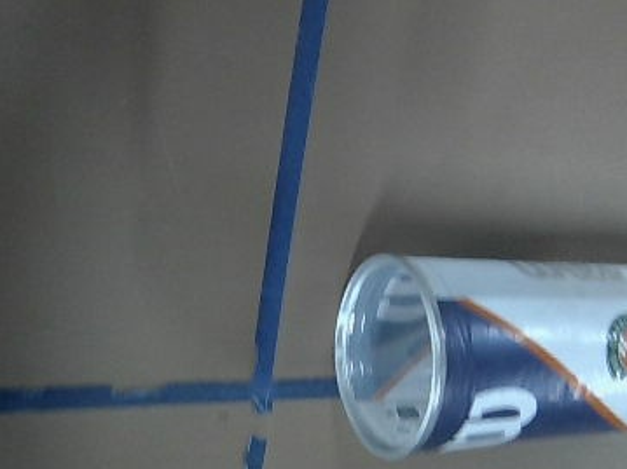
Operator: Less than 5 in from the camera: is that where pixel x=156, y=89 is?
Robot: nope
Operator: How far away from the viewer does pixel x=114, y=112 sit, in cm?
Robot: 28.1 cm
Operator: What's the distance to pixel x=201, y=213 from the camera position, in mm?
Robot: 304 mm
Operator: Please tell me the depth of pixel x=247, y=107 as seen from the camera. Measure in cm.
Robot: 30.0 cm
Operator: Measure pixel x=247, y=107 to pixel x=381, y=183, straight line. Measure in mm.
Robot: 66 mm
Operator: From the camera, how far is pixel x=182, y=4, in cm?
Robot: 28.1 cm
